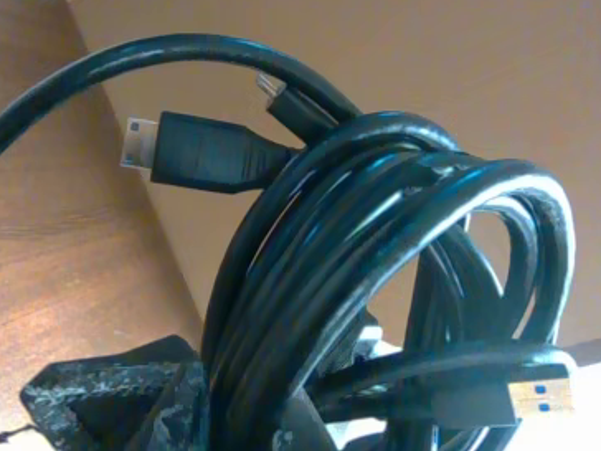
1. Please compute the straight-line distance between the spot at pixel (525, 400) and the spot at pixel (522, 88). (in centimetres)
I get 73.7 cm.
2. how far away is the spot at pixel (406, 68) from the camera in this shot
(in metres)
I'd estimate 0.801 m.
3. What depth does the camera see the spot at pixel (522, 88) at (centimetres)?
Maybe 77.3 cm.
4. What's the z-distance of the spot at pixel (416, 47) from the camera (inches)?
Looks like 31.3 in.
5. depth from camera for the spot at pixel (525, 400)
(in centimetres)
Somewhere near 12.3 cm.
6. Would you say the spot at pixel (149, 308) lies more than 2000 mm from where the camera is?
No
